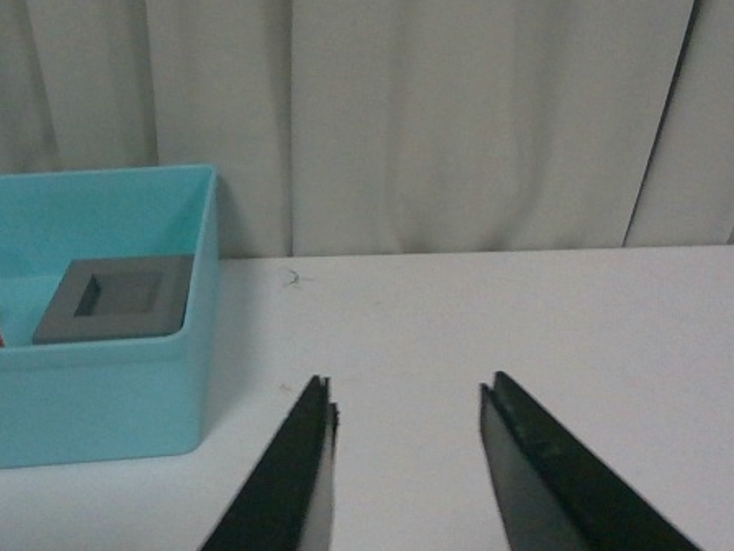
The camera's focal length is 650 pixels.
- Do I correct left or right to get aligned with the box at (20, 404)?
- Left
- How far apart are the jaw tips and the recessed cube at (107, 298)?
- Approximately 38cm
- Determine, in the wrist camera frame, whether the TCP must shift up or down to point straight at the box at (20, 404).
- Down
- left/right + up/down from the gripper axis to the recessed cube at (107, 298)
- 16cm to the left and 19cm down
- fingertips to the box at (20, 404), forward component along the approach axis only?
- Approximately 20cm
